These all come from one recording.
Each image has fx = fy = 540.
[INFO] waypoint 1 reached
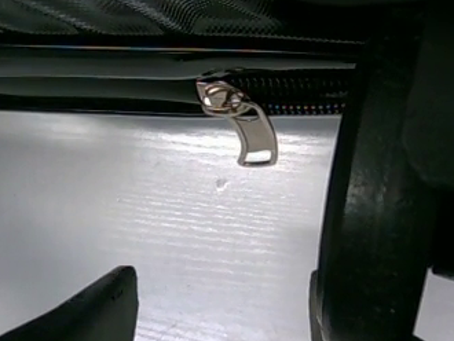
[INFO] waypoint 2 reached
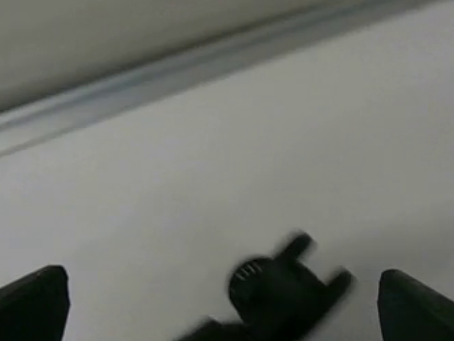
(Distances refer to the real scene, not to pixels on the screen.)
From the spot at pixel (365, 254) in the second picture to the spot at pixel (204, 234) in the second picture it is 14.6 cm.
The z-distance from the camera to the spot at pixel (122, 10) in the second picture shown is 49.0 cm.
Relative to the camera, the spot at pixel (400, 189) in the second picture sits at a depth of 51.3 cm.
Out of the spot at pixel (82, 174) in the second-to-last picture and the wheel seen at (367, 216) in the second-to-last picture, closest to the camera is the wheel seen at (367, 216) in the second-to-last picture.
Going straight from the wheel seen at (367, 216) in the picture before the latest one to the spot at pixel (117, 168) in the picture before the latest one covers 21.4 cm.
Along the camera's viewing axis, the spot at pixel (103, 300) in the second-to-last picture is 11.2 cm out.
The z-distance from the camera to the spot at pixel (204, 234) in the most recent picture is 49.4 cm.
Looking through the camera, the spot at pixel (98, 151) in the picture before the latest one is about 27.2 cm away.
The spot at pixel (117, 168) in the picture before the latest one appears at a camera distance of 26.9 cm.
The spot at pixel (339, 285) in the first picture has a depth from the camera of 7.1 cm.
